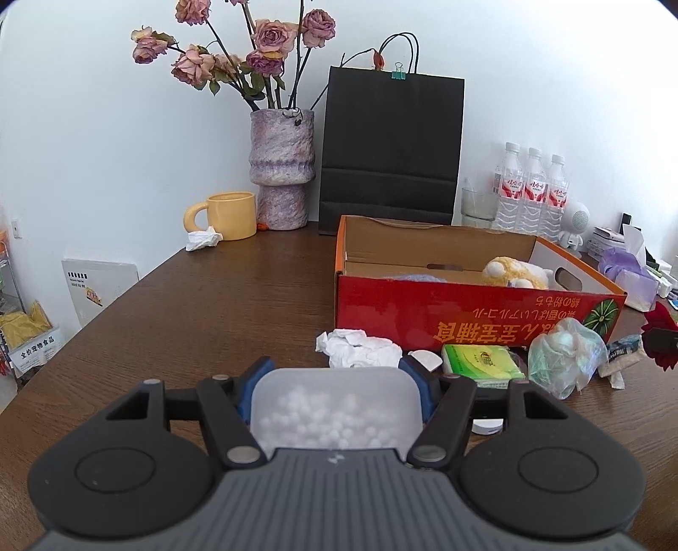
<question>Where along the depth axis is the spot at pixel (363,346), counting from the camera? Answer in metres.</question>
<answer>0.243 metres</answer>
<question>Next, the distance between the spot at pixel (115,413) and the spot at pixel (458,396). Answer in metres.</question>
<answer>0.101 metres</answer>
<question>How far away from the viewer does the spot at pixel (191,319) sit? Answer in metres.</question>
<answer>0.320 metres</answer>
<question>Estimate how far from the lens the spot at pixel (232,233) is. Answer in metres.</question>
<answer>0.557 metres</answer>
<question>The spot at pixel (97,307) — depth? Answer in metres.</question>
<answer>0.913 metres</answer>
